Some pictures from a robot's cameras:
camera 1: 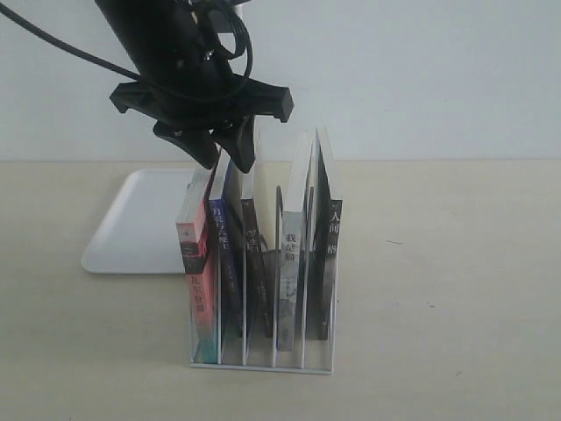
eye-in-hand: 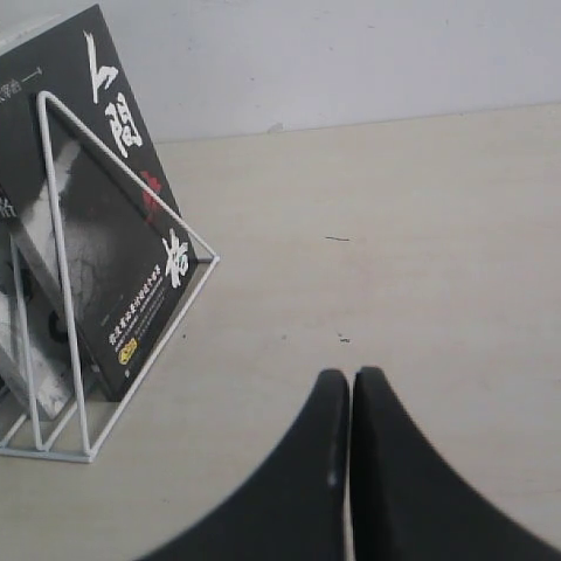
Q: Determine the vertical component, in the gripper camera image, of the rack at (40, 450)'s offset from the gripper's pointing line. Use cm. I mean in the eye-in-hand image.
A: down by 15.5 centimeters
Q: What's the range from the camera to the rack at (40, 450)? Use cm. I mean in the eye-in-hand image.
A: 34.3 centimeters
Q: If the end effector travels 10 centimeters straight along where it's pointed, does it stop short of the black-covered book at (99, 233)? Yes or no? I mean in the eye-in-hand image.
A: yes
